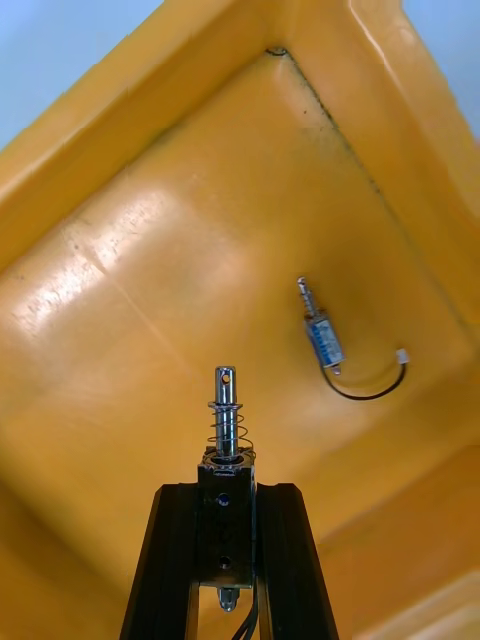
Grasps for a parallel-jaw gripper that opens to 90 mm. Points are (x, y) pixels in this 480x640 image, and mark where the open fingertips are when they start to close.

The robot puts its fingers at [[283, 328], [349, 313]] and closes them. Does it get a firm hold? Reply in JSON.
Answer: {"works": true}

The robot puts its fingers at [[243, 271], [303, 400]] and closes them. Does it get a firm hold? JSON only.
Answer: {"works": false, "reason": "misses"}

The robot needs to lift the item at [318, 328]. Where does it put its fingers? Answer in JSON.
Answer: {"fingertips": [[287, 332], [341, 309]]}

